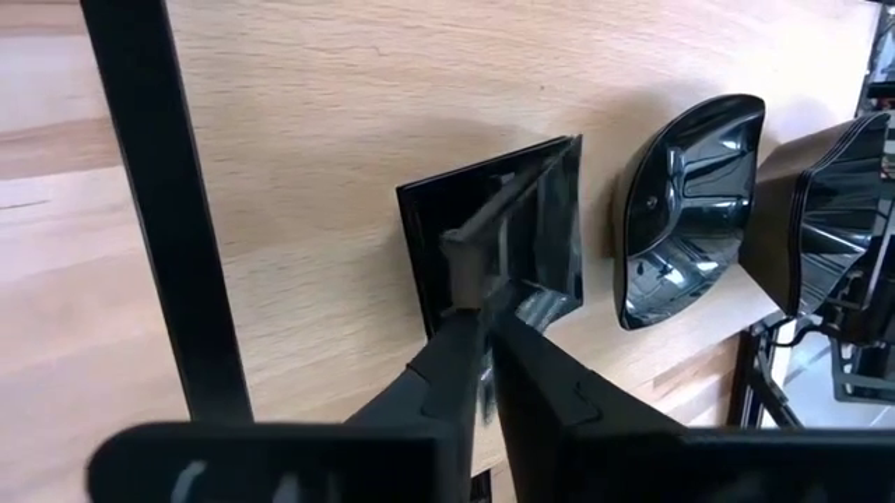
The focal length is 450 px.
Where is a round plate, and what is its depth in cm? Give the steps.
Pixel: (681, 210)
Edges: (669, 318), (701, 104)
Size in pixels = √((701 − 669)² + (318 − 104)²) = 216 px
True size ≈ 8.9 cm
Depth = focal length × true size / size in pixels = 450 × 8.9 / 216 = 18.5 cm
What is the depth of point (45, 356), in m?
0.221
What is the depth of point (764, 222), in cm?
23.6
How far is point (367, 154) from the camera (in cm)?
12.4
